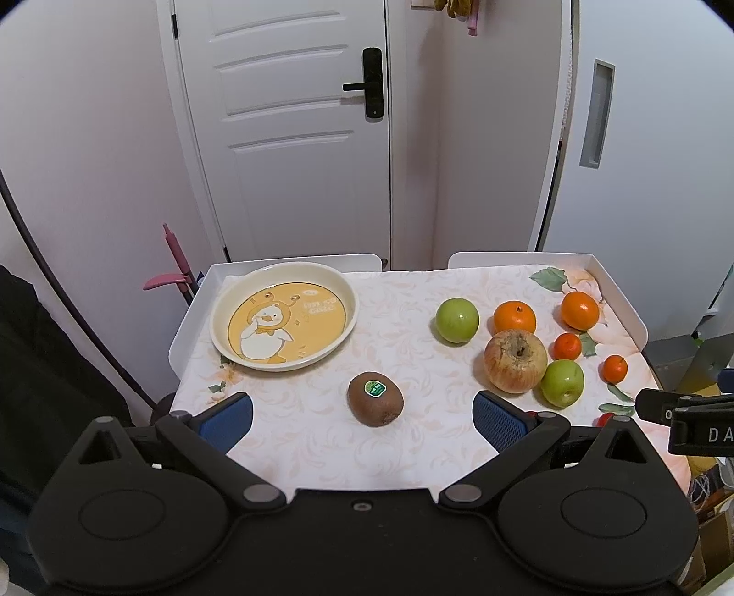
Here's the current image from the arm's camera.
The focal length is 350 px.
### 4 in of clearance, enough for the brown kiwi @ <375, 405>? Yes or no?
Yes.

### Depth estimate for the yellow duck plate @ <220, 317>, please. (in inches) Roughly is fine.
17

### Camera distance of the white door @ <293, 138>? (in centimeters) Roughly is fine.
114

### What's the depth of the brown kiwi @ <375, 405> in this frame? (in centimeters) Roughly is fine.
33

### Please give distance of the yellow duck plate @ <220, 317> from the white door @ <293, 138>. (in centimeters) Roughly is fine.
97

